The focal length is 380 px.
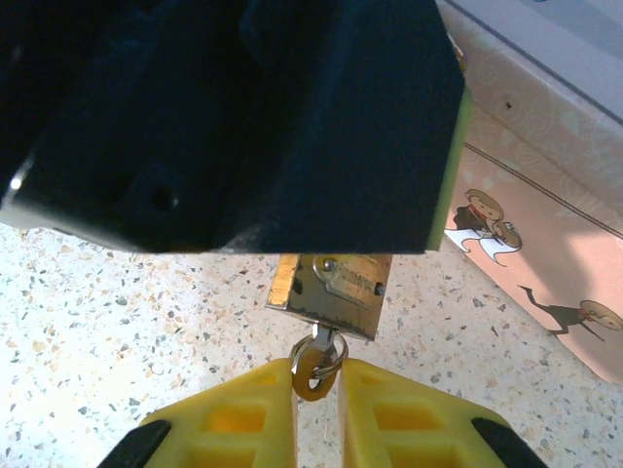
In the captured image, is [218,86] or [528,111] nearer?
[218,86]

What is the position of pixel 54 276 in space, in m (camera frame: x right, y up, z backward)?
(-0.104, -0.015, -0.152)

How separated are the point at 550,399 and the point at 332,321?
109 mm

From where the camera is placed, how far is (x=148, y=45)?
40 mm

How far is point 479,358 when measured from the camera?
0.472ft

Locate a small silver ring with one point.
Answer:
[331,353]

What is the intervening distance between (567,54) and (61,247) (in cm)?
18.2

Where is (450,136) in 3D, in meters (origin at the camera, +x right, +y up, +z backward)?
(0.025, 0.019, -0.070)

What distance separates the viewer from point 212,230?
0.046 meters

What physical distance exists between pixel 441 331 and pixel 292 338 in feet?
0.189

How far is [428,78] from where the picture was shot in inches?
2.53

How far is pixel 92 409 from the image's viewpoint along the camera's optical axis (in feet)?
0.444

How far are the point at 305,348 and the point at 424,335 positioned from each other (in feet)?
0.250

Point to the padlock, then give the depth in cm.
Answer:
(331, 288), 8.2 cm

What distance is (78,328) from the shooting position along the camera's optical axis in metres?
0.145

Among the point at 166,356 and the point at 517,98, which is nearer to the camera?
the point at 517,98

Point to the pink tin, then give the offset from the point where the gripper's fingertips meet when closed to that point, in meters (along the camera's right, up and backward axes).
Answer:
(545,253), offset (0.071, 0.030, -0.025)

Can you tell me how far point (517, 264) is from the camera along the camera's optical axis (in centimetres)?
13.2

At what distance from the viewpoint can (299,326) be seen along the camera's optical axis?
147mm

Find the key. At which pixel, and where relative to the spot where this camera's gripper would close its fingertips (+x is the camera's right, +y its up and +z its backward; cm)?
(311, 376), offset (-0.2, 0.3, 0.7)

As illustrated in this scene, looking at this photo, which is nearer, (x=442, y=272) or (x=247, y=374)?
(x=247, y=374)
